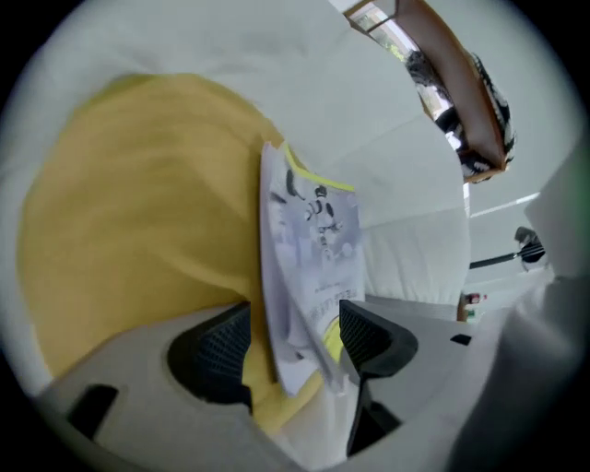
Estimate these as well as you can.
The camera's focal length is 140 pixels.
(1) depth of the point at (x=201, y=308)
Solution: 7.6 centimetres
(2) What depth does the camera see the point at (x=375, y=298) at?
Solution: 24.0 centimetres
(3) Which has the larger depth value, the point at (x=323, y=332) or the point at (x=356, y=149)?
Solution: the point at (x=356, y=149)
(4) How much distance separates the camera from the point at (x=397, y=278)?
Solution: 22.9 centimetres
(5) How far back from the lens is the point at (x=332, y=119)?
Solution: 18.2 centimetres
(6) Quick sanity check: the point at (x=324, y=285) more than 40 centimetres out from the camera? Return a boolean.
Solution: false
